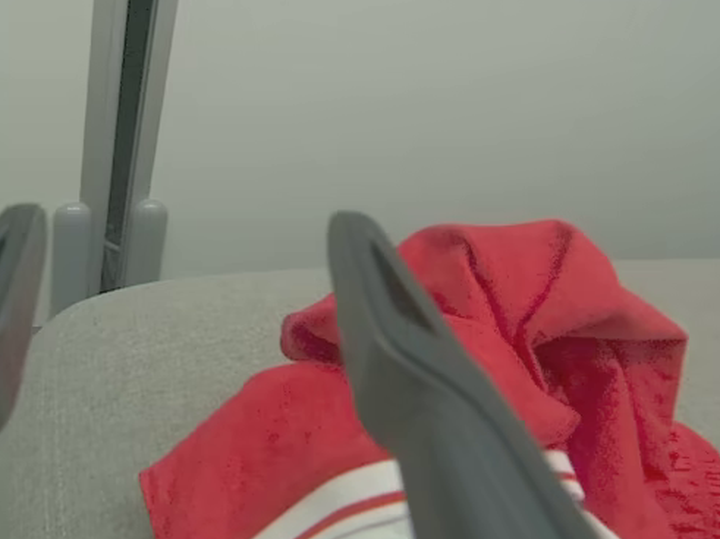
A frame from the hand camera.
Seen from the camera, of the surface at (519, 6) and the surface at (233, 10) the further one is the surface at (519, 6).
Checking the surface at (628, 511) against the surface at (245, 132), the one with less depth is the surface at (628, 511).
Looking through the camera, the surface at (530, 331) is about 25.7 cm away.
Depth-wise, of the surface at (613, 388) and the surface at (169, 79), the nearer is the surface at (613, 388).
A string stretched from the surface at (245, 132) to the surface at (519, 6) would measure 30.3 cm.
